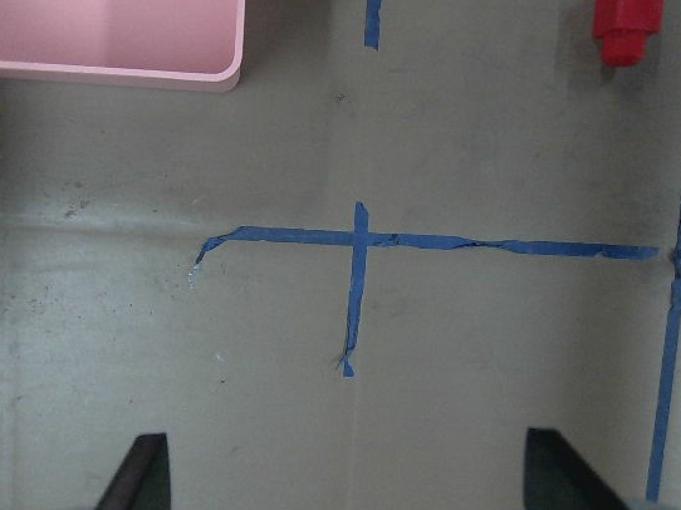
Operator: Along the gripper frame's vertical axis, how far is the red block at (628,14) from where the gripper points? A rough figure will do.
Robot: Up by 18 centimetres.
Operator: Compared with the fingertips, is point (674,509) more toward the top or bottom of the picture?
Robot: Bottom.
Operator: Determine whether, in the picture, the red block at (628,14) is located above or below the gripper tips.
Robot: Above.
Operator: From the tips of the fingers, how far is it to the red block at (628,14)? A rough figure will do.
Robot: 36 centimetres.
